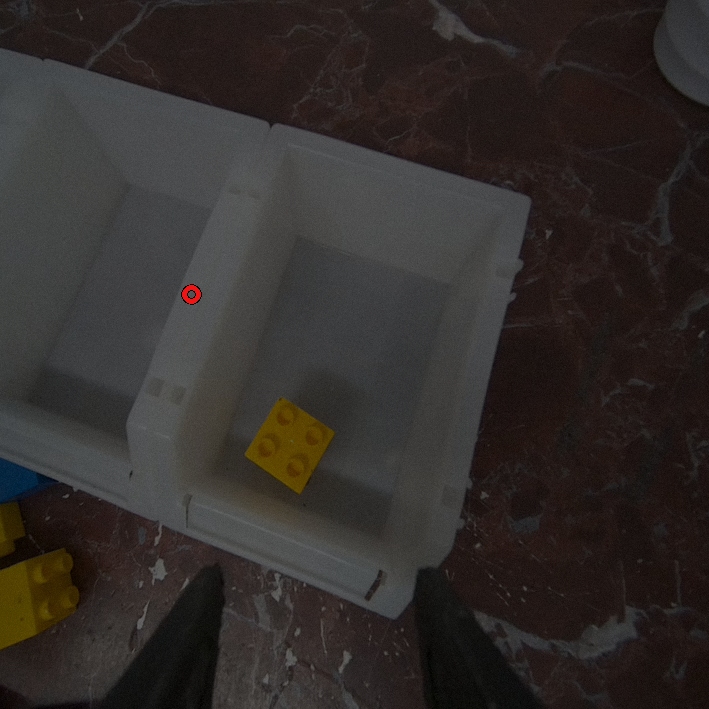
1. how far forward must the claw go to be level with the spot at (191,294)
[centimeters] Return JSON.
{"result_cm": 10.1}
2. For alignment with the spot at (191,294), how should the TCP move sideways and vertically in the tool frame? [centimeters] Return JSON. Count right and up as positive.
{"right_cm": -4.9, "up_cm": 3.3}
